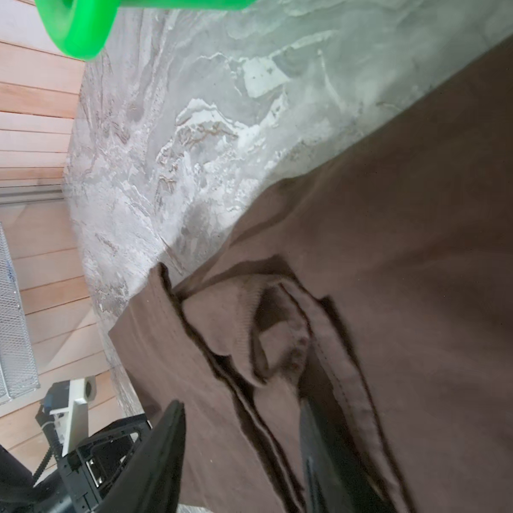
To be in line with the green basket seen at (78, 22), the fingertips should slide 0.054 metres left.
Moving straight along its axis, the tool tip reaches the level of the green basket seen at (78, 22) after 0.061 metres.
